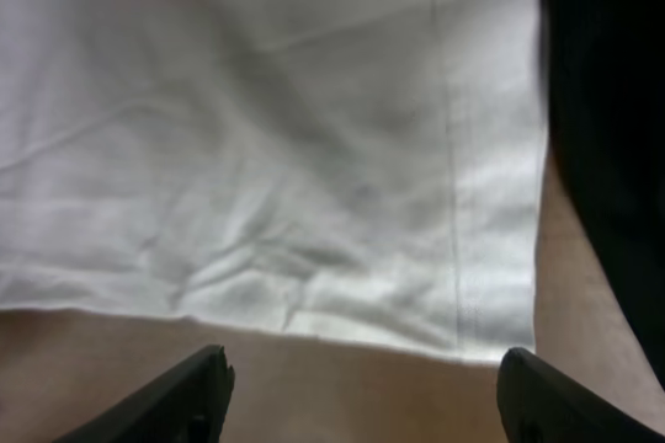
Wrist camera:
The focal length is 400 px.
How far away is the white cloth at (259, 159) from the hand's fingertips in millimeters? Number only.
86
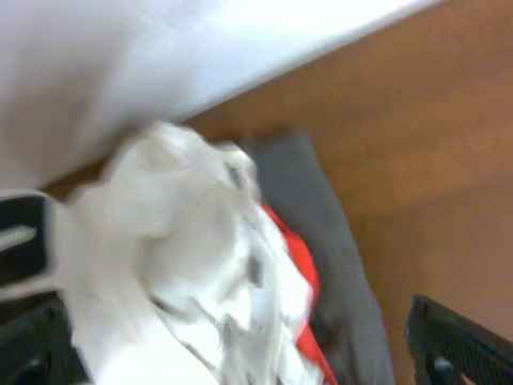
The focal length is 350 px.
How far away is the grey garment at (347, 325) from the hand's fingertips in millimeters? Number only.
155
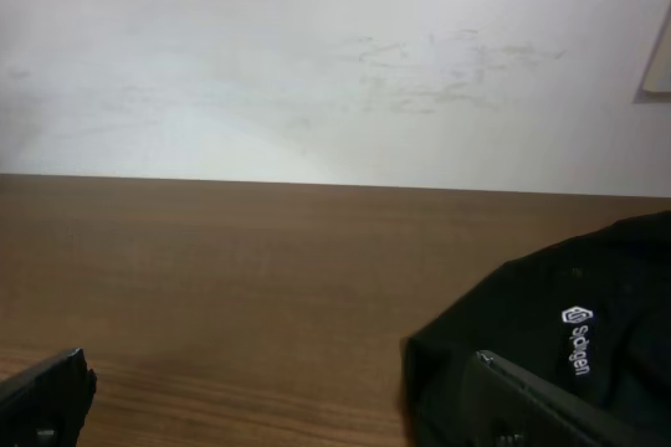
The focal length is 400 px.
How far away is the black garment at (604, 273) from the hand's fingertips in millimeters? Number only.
412
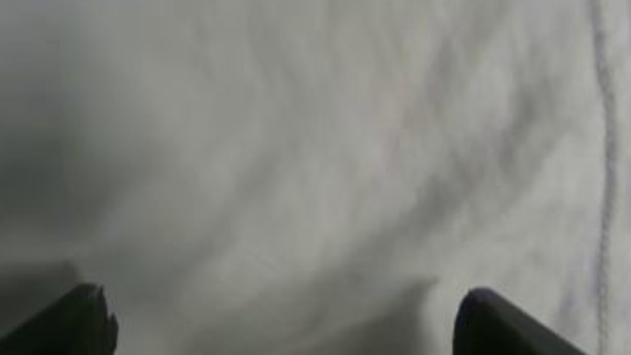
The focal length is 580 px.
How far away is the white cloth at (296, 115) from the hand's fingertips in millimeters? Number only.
35
